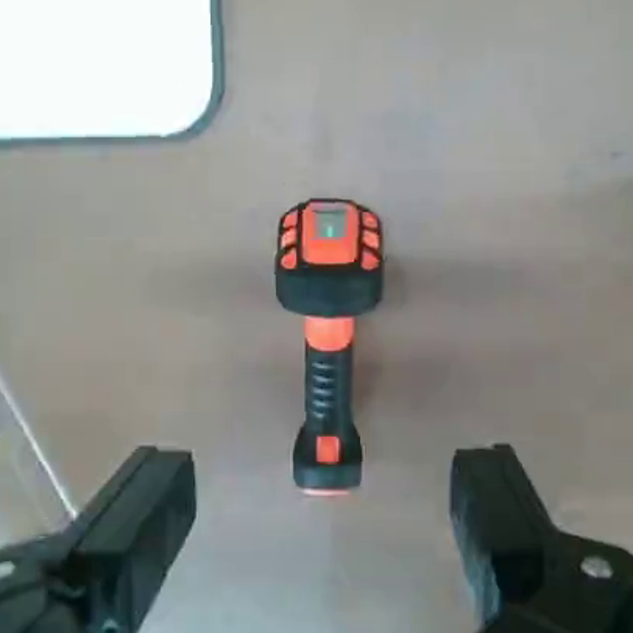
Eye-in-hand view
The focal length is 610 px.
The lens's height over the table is 0.450 m.
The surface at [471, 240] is 0.000 m above the table.
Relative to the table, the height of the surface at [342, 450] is 0.070 m.
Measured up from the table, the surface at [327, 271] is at 0.088 m.
